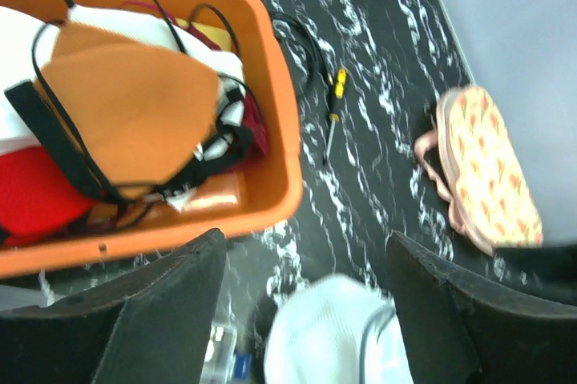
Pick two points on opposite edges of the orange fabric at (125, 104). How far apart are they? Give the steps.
Physical span: about 11.6 cm
Opposite edges: (104, 174), (143, 45)
Span in pixels = sqrt((143 - 104)^2 + (174 - 45)^2) = 135 px
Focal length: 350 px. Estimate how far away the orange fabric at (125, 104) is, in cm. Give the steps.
Depth = focal length * physical span / span in pixels = 350 * 11.6 / 135 = 30.1 cm
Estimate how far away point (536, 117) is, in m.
0.67
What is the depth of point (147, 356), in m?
0.08
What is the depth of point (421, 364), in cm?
10.6
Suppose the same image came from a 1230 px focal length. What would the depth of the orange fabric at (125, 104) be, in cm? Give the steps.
Depth = focal length * physical span / span in pixels = 1230 * 11.6 / 135 = 105.7 cm
